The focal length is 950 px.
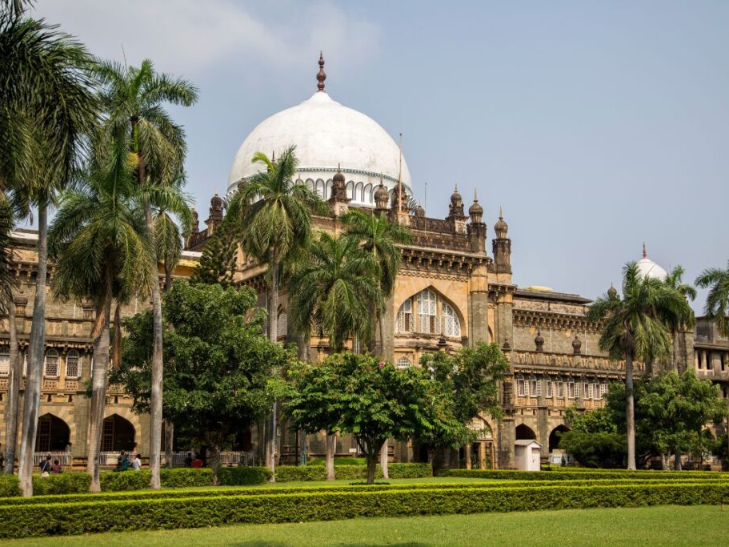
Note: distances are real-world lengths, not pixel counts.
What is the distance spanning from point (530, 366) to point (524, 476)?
22.3m

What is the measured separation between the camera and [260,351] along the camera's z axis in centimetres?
3723

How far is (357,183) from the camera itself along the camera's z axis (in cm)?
5855

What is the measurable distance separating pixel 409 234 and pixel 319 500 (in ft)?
68.1

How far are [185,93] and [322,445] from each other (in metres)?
20.7

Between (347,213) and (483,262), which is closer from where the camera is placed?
(347,213)

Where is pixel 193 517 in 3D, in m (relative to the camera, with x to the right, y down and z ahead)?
(-4.05, 5.77, 22.52)

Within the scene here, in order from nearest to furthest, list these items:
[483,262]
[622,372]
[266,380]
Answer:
[266,380]
[483,262]
[622,372]

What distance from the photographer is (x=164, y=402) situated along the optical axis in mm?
36381

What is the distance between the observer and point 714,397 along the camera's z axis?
49.3 m

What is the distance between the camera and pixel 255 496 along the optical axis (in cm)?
2350

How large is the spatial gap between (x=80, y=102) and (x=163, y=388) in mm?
20779

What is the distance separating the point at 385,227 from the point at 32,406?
18354 millimetres

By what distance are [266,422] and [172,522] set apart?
21.9 m

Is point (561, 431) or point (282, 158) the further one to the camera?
point (561, 431)

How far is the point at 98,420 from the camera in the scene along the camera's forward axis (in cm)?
3184

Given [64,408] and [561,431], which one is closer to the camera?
[64,408]

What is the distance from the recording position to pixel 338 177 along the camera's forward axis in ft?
169

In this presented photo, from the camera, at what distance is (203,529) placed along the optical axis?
22174 millimetres

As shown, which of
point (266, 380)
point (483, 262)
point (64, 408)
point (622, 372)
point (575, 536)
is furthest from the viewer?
point (622, 372)

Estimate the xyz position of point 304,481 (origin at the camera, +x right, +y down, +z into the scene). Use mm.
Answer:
(-2495, 8652, 39515)

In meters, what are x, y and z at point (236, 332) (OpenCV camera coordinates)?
(-5.01, 2.32, 37.24)

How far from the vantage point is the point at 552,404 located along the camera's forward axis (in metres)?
60.5
